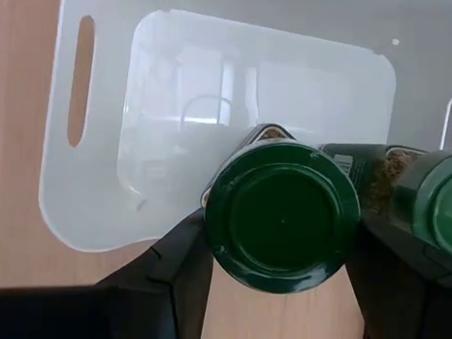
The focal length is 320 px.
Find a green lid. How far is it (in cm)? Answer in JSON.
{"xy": [282, 213], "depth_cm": 8.7}
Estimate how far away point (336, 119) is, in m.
0.21
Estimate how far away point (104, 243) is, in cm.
13.1
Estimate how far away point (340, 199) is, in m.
0.09
